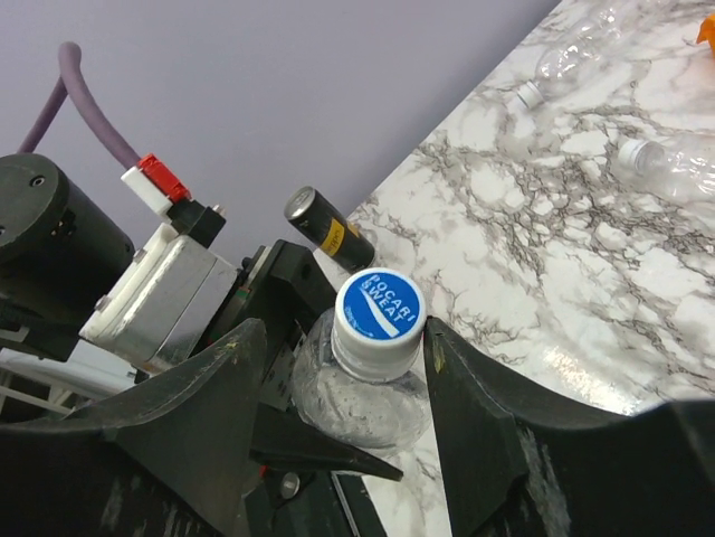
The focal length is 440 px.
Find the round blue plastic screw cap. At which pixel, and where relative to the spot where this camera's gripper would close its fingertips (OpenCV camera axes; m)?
[381,307], offset (0.013, -0.008, -0.007)

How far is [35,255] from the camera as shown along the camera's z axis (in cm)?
17.7

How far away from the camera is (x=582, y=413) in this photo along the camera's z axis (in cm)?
6.9

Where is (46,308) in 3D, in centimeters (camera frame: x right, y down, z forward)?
(-14.3, 1.7, 19.7)

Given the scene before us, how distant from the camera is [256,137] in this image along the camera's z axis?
0.668 m

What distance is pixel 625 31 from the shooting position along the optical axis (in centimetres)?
57.0

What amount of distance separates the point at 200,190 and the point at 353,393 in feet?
1.897

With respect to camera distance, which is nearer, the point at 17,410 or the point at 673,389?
the point at 673,389

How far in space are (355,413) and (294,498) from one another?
1.291 ft

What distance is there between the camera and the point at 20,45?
0.512 metres

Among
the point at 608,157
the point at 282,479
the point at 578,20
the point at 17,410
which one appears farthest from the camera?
the point at 17,410

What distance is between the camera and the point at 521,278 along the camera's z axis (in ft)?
1.589

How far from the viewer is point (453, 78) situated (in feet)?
2.451

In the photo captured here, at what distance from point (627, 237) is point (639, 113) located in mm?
174

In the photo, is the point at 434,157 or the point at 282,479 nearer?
the point at 282,479

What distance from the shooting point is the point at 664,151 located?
0.434m

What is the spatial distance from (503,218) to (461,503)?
491mm

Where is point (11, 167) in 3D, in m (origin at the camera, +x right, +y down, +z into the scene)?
(-0.152, -0.045, 0.188)
